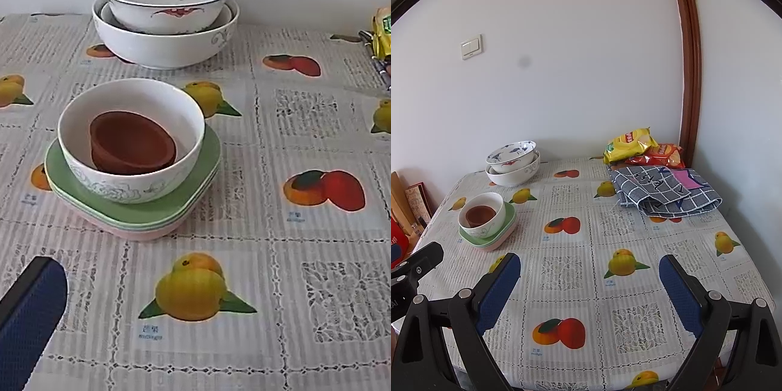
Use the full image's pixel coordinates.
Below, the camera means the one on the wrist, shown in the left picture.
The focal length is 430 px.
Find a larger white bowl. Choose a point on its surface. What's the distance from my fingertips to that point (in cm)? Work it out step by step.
Where the fingertips would meet: at (235, 255), depth ≈ 13.1 cm
Larger white bowl: at (166, 49), depth ≈ 49.3 cm
Forward = object depth − fingertip depth = 49.3 − 13.1 = 36.2 cm
Right of the fingertips ≈ -8.1 cm
Down from the fingertips ≈ -14.5 cm
Straight-line distance = √(forward² + right² + down²) = √(36.2² + (-8.1)² + (-14.5)²) = 39.8 cm
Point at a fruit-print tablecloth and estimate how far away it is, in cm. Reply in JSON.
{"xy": [222, 355], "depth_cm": 28.1}
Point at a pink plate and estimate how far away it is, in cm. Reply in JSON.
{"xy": [146, 235], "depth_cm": 33.0}
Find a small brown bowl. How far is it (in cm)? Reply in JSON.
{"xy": [131, 139], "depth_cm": 35.2}
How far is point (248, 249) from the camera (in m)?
0.357
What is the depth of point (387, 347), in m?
0.295
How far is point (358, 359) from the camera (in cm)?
28.6
